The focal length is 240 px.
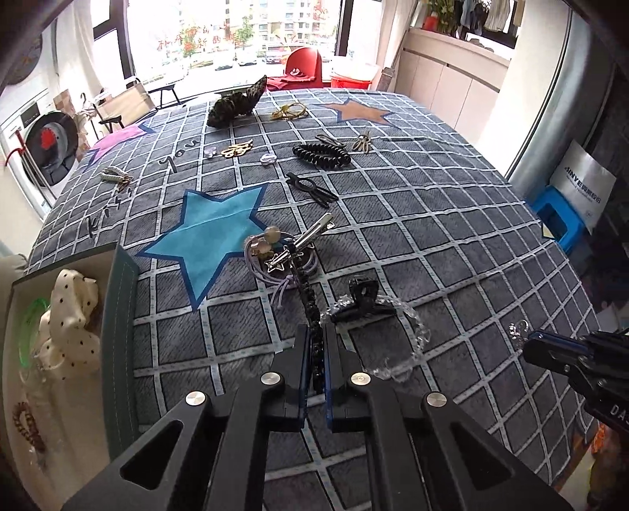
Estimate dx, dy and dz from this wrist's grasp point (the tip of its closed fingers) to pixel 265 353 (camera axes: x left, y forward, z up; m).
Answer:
(0.031, 0.009, -0.016)

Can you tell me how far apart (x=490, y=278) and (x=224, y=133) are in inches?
14.38

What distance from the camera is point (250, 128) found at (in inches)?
11.53

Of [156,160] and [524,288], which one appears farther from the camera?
[156,160]

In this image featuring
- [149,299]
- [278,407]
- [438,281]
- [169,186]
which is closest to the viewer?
[278,407]

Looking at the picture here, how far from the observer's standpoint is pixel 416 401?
0.227 ft

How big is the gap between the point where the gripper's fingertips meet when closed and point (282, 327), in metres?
0.029

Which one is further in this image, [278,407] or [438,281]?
[438,281]

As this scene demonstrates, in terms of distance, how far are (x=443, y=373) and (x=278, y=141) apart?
29.7 centimetres

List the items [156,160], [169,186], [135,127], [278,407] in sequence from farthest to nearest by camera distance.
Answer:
[135,127] > [156,160] > [169,186] > [278,407]

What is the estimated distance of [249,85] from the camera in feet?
5.001

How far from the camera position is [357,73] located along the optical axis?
138.9 cm

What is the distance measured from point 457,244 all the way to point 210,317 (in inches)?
8.48

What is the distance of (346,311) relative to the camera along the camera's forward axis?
0.509ft

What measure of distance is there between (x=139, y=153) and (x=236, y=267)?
292 mm

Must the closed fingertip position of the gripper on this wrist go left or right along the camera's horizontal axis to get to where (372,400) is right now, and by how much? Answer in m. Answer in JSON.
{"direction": "right", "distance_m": 0.018}

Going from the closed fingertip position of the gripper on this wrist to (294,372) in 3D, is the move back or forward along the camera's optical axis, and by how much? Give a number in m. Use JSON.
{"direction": "back", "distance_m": 0.044}

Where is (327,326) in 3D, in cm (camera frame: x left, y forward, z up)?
(-0.5, 11.3, -2.7)

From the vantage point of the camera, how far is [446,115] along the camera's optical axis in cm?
126.1

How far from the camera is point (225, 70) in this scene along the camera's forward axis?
1.355 meters

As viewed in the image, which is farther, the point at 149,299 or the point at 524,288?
the point at 524,288

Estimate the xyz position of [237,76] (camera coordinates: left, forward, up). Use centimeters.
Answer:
(64.6, 143.5, 156.4)

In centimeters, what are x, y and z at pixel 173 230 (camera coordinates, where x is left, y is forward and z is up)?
(12.8, 18.8, 3.5)

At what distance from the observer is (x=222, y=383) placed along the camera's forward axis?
0.416ft

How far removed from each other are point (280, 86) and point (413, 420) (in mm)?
1633

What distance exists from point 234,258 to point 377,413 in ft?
0.484

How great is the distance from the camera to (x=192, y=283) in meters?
0.161
